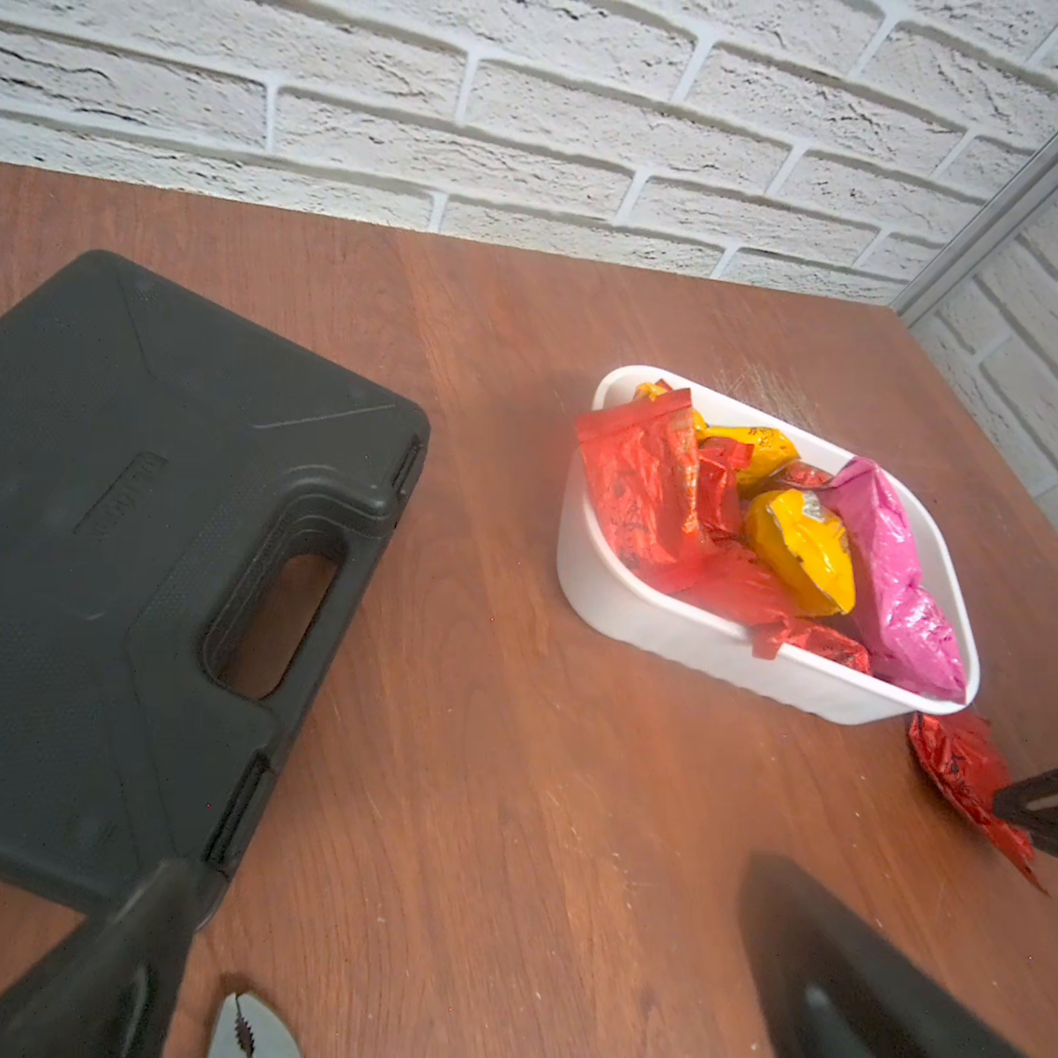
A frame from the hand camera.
**Question:** In a list sorted by decreasing x-coordinate, would an object exactly at the image centre come after or before the pink sachet at (904, 626)?
**Answer:** after

**Question:** Pushed sideways the long way to the frame's border, which border does the pink sachet at (904, 626) hit, left or right?
**Answer:** left

